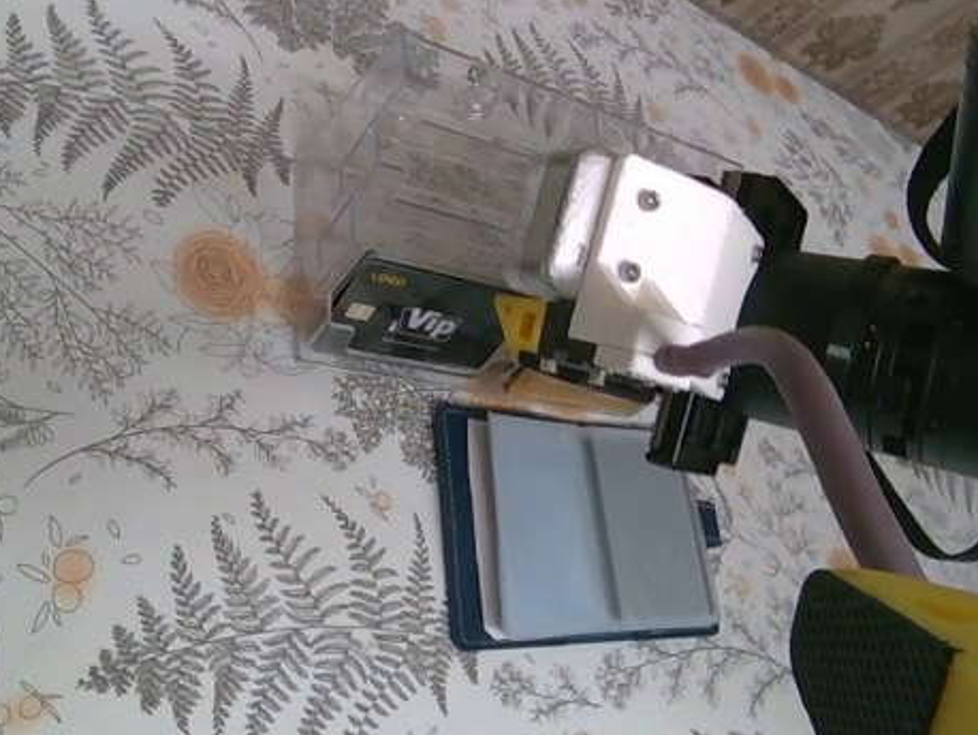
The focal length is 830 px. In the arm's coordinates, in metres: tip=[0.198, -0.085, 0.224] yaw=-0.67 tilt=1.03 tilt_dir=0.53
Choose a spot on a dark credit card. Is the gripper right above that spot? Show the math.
Dark credit card: at (404, 313)
Spot straight below the gripper: (32, 694)
Offset right in the image ≈ 0.119 m
Offset up in the image ≈ 0.146 m
Image right, in the arm's axes = (cos(yaw), sin(yaw)) = (cos(-0.67), sin(-0.67)) = (0.784, -0.621)
Image up, in the arm's axes = (-sin(yaw), cos(yaw)) = (0.621, 0.784)
Move = offset right × image right + offset up × image up = 0.119 × (0.784, -0.621) + 0.146 × (0.621, 0.784) = (0.184, 0.041) m
Target = tip + move = (0.198, -0.085) + (0.184, 0.041) = (0.382, -0.044) m
Distance to move = √(0.184² + 0.041²) = 0.189 m
Lined up (within 0.02 m)? 0.189 ≥ 0.02, so no
